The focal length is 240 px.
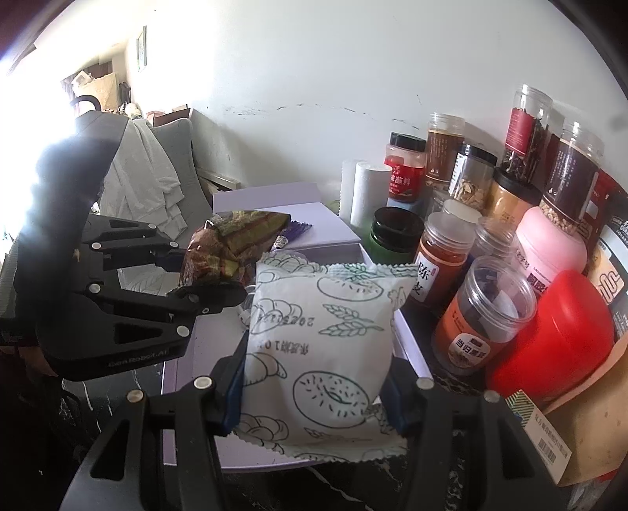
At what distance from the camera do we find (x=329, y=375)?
0.078 m

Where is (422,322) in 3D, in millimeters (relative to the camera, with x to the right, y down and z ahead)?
(139, 66, 279)

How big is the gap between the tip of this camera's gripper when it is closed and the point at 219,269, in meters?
0.067

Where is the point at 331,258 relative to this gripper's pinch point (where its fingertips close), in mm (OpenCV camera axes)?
(22, -52, 174)

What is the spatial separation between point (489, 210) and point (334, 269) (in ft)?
0.959

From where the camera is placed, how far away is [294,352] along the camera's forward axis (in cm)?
8.4

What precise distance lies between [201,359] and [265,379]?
19.4 cm

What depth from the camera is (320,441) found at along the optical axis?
76 mm

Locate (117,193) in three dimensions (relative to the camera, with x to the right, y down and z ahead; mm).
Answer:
(-660, -259, 579)

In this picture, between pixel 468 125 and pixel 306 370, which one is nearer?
pixel 306 370

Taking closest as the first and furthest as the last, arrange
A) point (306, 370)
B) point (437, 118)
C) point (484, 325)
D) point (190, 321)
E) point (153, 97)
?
1. point (306, 370)
2. point (190, 321)
3. point (484, 325)
4. point (437, 118)
5. point (153, 97)

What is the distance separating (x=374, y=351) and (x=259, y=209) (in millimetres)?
429

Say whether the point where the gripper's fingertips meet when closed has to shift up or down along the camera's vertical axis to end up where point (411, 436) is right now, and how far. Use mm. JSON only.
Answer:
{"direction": "down", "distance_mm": 17}

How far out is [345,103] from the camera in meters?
0.394

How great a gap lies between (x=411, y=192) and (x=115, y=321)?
40.0 cm

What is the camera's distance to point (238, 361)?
88mm

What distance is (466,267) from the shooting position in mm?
233

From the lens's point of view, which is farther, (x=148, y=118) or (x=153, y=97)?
(x=153, y=97)

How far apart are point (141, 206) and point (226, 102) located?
0.462m

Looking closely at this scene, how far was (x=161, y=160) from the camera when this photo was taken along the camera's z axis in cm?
67.1

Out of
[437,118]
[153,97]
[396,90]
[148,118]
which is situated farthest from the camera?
[153,97]

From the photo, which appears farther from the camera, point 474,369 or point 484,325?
point 474,369

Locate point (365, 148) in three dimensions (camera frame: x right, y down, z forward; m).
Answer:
(0.104, -0.242, 0.424)

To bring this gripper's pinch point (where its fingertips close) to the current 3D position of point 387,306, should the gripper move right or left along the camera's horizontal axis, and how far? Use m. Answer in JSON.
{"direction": "right", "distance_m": 0.028}

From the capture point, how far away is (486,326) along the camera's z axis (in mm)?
171

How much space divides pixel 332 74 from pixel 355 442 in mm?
552

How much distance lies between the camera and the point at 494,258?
20.2 cm
